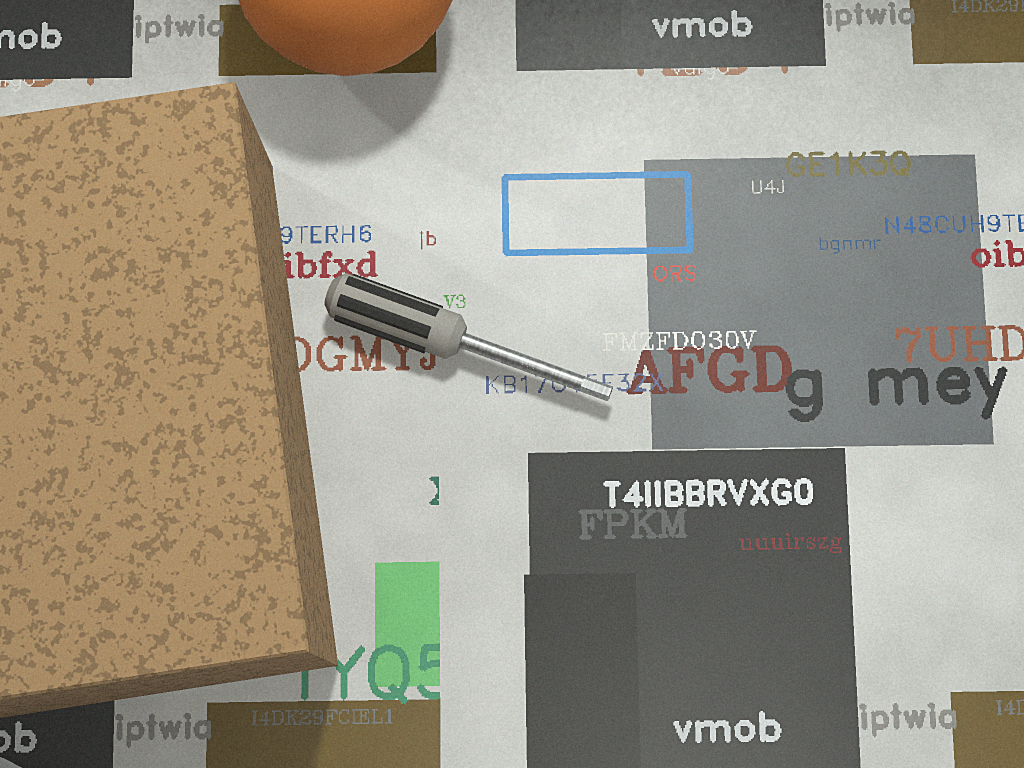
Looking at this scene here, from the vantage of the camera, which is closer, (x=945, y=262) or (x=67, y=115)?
(x=67, y=115)

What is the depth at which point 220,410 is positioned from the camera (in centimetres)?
53.7

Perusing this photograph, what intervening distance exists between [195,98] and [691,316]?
180mm

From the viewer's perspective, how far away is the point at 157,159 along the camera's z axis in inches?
21.72

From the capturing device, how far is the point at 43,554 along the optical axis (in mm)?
529

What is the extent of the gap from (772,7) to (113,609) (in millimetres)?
304

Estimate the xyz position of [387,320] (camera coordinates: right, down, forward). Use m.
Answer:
(-0.041, -0.021, 0.609)

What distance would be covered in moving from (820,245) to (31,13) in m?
0.28

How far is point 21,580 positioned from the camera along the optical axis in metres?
0.53

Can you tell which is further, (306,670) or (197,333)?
(306,670)

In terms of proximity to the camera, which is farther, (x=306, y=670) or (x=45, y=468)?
(x=306, y=670)

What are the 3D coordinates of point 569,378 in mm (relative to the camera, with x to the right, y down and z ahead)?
(19, -2, 609)

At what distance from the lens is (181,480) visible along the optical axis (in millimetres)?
533

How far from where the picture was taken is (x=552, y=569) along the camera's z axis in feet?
2.00

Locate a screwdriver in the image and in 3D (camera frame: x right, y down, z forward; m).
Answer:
(433, 329), at (-0.026, -0.018, 0.608)

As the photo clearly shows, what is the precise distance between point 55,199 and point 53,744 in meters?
0.18

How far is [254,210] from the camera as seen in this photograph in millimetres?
556

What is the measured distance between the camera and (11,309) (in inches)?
21.39
